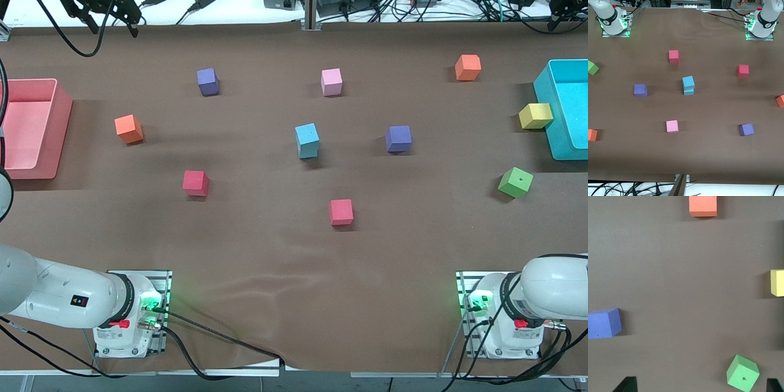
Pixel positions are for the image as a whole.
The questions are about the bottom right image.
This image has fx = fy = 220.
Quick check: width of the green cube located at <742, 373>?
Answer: 8 centimetres.
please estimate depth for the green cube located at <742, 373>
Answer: 54 centimetres.
